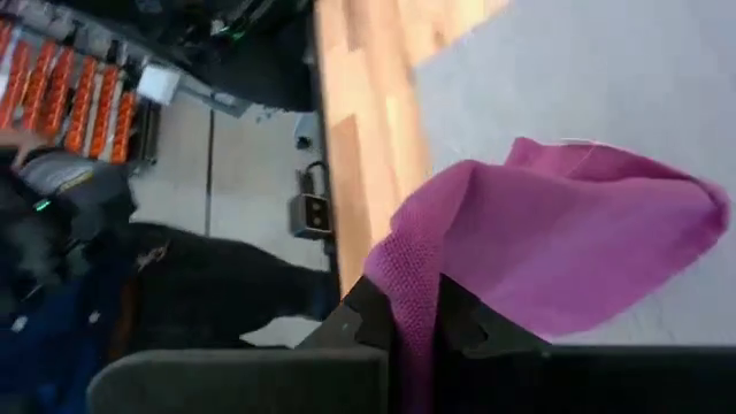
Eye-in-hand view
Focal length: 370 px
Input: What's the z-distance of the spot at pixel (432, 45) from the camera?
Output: 42.1 centimetres
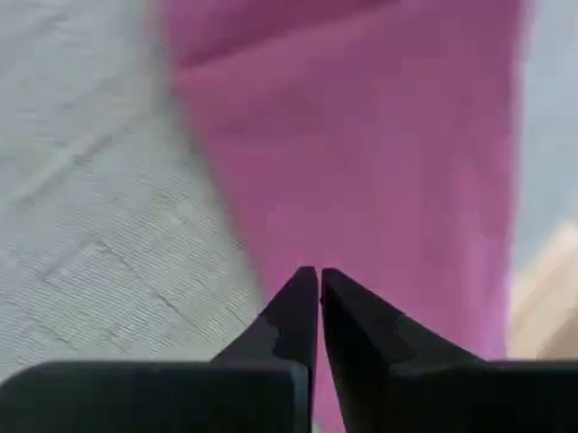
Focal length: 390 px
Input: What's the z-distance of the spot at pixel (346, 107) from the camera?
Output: 15.5 centimetres
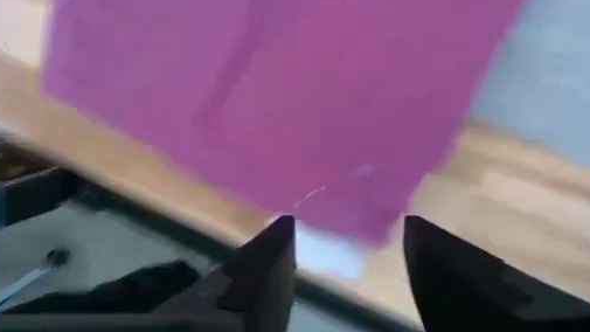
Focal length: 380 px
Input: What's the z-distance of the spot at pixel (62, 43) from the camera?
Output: 23.3 centimetres
